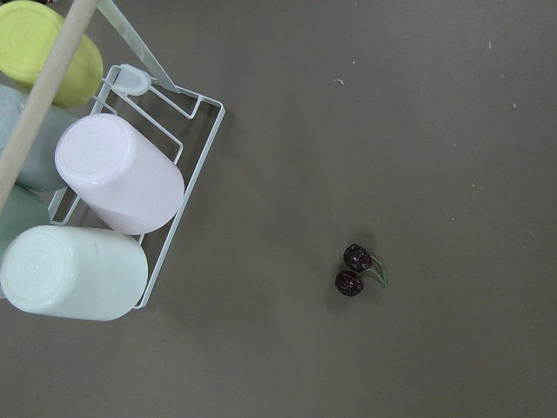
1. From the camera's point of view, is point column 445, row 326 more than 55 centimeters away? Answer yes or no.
no
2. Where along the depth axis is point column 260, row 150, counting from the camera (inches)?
16.8 inches
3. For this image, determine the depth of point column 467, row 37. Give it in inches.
17.1 inches
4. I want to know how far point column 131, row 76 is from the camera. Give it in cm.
27.4 centimeters
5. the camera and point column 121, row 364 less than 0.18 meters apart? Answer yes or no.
no
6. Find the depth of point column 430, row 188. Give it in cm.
41.5 centimeters
